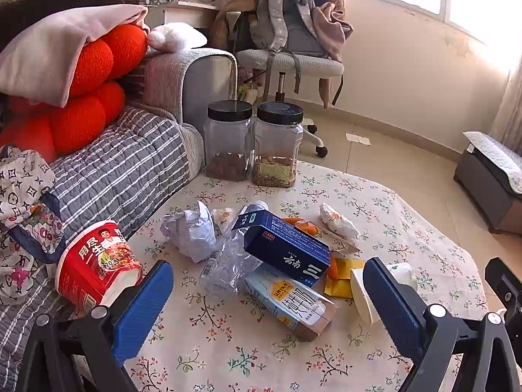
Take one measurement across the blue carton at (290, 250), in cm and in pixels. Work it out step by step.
Actual span ≈ 13.1 cm
Edge pixels: (237, 219), (325, 270)
Span in the image = √((325 - 237)² + (270 - 219)²) = 102 px
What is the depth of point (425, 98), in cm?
137.1
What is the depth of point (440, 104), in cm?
133.9
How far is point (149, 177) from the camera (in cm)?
37.2
